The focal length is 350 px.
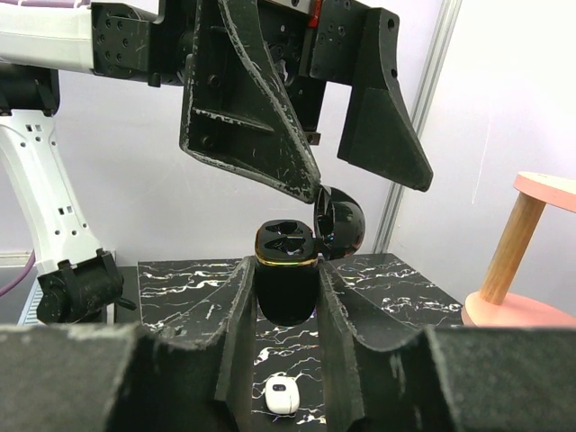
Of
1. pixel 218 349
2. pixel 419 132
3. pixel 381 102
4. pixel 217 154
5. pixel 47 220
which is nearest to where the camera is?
pixel 218 349

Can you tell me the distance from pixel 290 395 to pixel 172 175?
0.510m

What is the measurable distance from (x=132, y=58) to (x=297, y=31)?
0.136 meters

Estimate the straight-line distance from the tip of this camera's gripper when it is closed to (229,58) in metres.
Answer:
0.106

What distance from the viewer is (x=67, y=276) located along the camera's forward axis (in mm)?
411

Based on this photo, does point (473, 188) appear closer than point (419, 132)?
Yes

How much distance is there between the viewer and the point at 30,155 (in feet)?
1.339

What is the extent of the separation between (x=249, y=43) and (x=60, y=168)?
1.286 ft

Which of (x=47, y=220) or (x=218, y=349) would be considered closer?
(x=218, y=349)

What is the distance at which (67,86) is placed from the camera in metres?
0.630

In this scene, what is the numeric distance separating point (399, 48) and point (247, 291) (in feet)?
2.987

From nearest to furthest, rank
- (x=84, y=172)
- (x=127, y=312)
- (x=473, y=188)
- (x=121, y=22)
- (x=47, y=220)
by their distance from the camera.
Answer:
(x=121, y=22) < (x=47, y=220) < (x=127, y=312) < (x=84, y=172) < (x=473, y=188)

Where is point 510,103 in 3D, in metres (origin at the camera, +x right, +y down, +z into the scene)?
(0.456, -0.241, 0.725)

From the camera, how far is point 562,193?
31.0cm

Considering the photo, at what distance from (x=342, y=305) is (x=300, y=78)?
7.09 inches

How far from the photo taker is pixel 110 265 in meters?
0.460

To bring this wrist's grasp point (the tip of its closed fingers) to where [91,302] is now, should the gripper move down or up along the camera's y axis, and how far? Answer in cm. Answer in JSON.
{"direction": "down", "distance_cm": 8.3}

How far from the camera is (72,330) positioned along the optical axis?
0.035 metres

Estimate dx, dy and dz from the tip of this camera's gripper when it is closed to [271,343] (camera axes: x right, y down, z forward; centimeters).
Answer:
(-3.2, 18.8, 44.1)

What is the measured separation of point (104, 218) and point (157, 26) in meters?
0.580

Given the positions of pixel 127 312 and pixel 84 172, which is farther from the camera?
pixel 84 172

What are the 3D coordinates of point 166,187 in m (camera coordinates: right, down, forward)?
(-0.272, -0.070, 0.764)

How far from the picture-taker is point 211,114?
171mm

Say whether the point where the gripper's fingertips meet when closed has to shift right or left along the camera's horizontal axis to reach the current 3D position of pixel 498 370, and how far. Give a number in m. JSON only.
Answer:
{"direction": "right", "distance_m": 0.020}

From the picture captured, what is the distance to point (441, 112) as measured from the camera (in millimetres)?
882

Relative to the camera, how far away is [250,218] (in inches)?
34.29

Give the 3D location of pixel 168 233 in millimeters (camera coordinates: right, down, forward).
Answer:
(-280, 31, 804)
